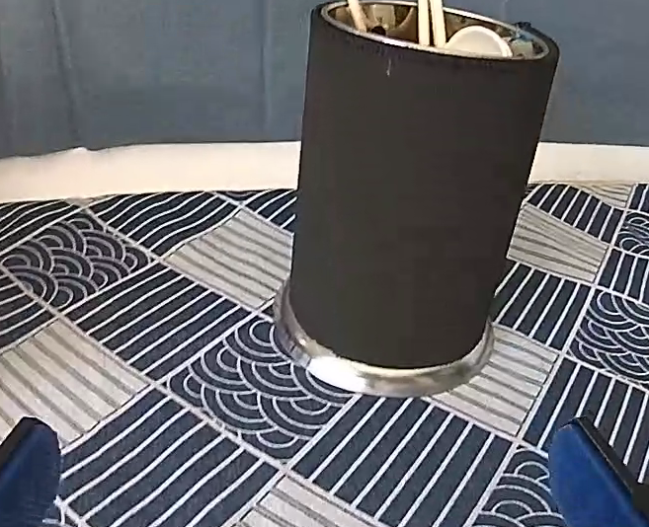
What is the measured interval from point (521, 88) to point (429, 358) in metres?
0.130

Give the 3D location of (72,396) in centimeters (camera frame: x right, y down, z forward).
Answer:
(-11.5, 6.1, 25.7)

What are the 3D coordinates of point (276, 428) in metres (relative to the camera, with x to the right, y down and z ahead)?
(-0.021, 0.072, 0.256)

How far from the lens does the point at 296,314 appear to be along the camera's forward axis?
30.0cm

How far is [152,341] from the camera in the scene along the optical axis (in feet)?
0.964

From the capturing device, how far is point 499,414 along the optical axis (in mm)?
274

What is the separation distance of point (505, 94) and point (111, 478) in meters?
0.213

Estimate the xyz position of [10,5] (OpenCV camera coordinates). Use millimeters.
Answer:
(-228, -188, 372)

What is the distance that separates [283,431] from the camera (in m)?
0.256

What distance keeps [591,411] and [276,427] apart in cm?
15.6

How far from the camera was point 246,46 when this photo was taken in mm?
435

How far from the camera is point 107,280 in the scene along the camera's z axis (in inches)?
12.97

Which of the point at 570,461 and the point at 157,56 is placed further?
the point at 157,56

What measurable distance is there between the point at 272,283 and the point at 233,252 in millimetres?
38

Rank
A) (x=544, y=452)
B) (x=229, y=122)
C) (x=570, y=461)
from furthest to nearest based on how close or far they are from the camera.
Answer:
1. (x=229, y=122)
2. (x=544, y=452)
3. (x=570, y=461)

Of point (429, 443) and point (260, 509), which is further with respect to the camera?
point (429, 443)

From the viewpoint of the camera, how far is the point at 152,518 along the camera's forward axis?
0.696ft

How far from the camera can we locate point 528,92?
0.215 meters

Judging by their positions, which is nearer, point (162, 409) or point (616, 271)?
point (162, 409)

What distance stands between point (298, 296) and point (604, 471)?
214 millimetres

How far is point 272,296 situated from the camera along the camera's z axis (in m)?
0.334

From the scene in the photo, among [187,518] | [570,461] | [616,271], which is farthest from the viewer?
[616,271]

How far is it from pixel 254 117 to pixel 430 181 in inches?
10.87
